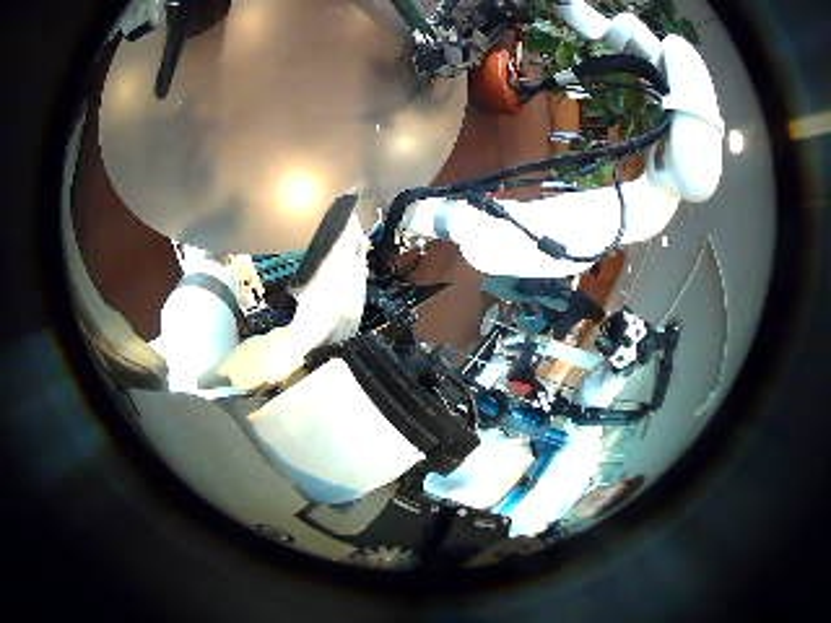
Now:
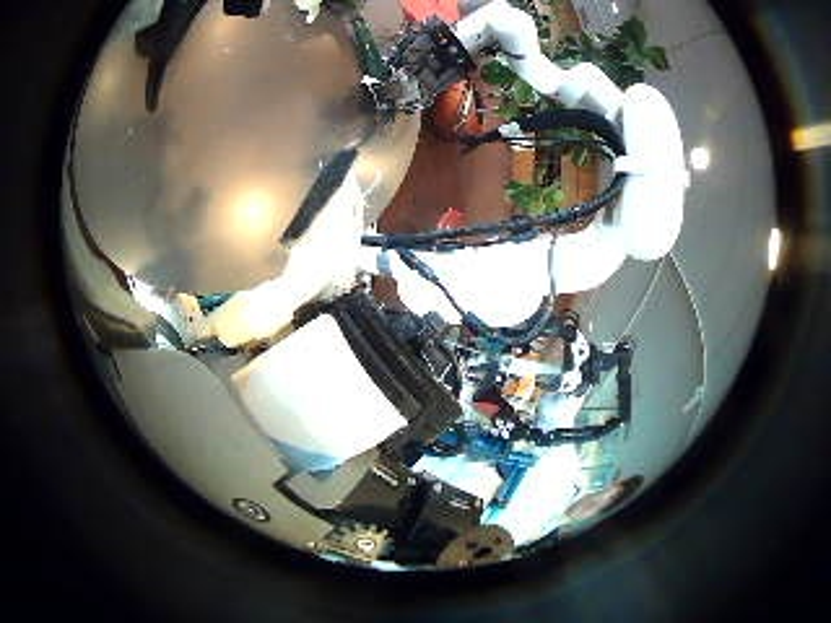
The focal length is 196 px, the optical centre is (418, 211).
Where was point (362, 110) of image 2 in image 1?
[404, 73]
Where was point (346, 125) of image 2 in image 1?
[388, 90]
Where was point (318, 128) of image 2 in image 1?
[358, 95]
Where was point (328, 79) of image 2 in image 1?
[368, 48]
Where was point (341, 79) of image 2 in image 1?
[380, 48]
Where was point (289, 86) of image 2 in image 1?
[330, 57]
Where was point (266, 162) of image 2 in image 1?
[314, 129]
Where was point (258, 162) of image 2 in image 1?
[306, 129]
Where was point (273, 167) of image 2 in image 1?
[322, 134]
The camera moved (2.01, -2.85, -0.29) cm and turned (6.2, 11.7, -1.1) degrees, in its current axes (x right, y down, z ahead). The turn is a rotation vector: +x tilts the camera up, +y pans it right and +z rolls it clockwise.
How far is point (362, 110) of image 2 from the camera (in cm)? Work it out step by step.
Match in image 1: (404, 73)
Lens distortion: too large to triangulate
Depth by eye ≈ 40.0 cm
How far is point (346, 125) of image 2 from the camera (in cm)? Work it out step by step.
Match in image 1: (388, 90)
Lens distortion: too large to triangulate
Depth by eye ≈ 37.1 cm
